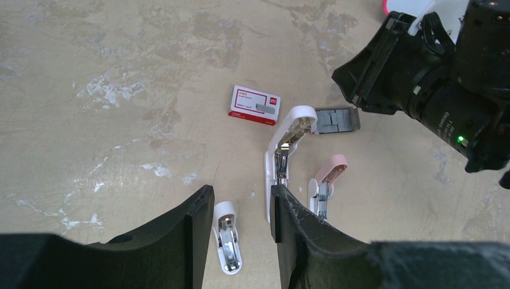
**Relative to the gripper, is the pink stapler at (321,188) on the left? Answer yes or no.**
No.

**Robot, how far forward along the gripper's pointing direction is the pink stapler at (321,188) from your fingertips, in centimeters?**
12.0cm.

